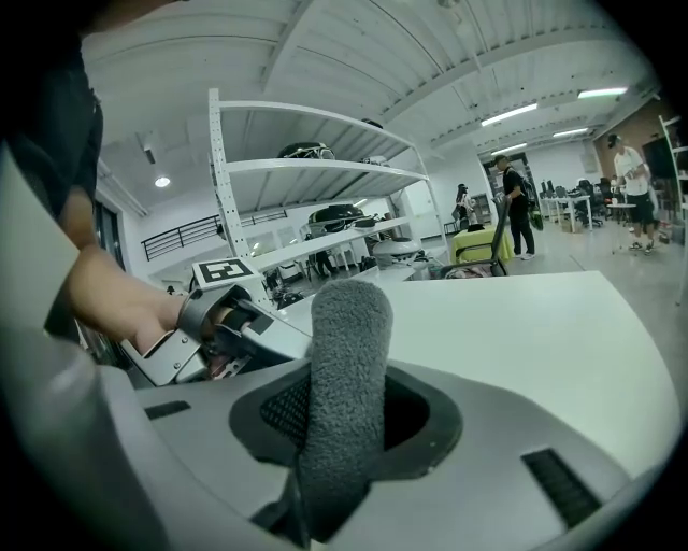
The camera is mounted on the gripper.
Prompt: how far away is the point at 286,230 from the camera in this shot
Roughly is fine.
Response: Approximately 21 ft.

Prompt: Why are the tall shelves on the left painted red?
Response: They aren't red; they're white.

Prompt: So how far away from us is the point at 356,198 in this picture? Roughly is fine.
Response: I'd estimate 6 ft.

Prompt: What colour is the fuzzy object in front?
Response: The fuzzy object is dark grey.

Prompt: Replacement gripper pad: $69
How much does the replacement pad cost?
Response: $69

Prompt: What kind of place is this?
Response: A workshop or open office

Prompt: Tell which is farther away: the point at 205,244 or the cloth near 345,355.
Response: The point at 205,244.

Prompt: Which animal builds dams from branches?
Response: The beaver

